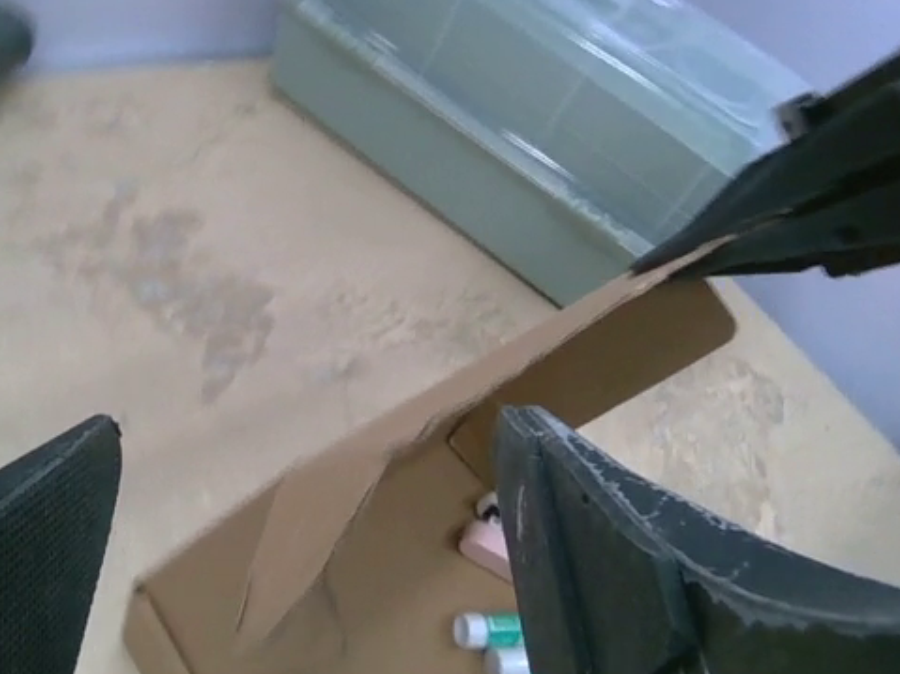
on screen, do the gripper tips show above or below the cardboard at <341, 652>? Above.
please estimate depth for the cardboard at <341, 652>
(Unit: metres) 0.445 m.
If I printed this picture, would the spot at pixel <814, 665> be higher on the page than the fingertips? No.
